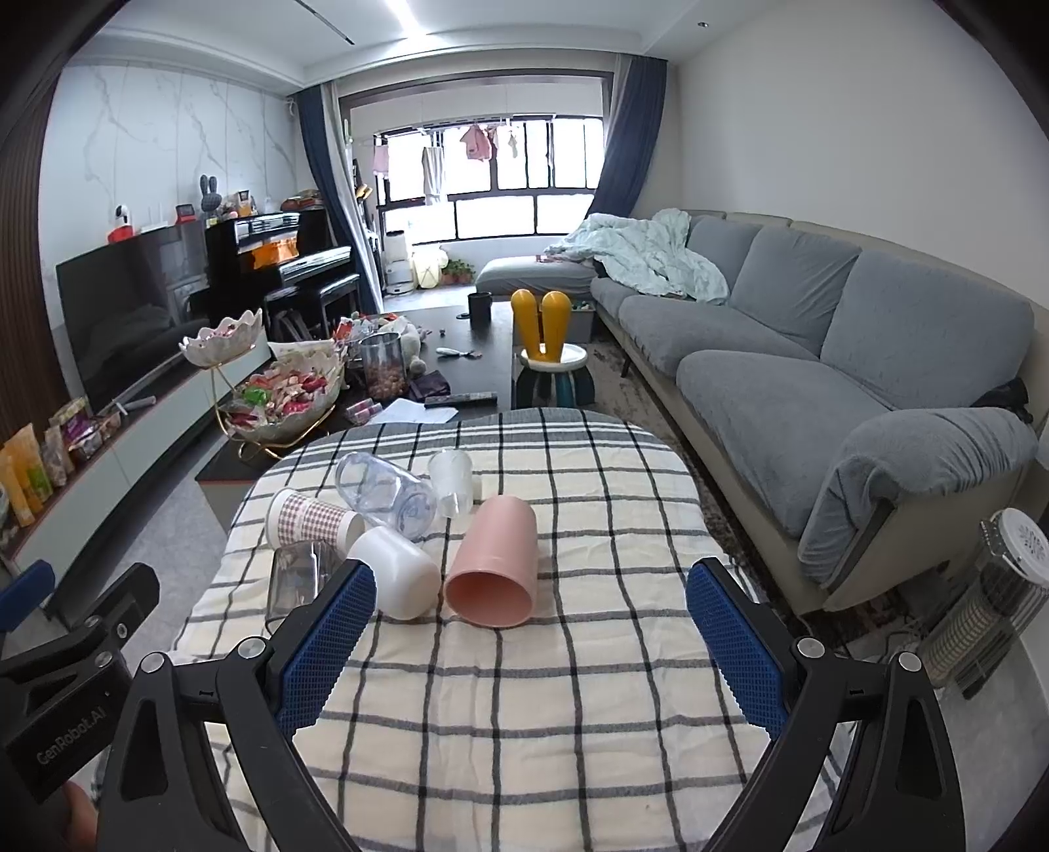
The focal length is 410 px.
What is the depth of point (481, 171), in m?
3.681
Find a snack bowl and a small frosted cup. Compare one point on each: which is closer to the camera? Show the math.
Snack bowl: pixel (289, 400), depth ≈ 70.6 cm
Small frosted cup: pixel (453, 484), depth ≈ 42.5 cm
Comparison: 42.5 < 70.6
Closer to the camera: small frosted cup
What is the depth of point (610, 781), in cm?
20.1
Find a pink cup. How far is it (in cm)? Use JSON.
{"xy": [494, 569], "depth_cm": 28.6}
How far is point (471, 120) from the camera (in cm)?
302.1
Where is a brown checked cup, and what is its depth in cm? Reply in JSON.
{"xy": [313, 518], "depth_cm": 35.2}
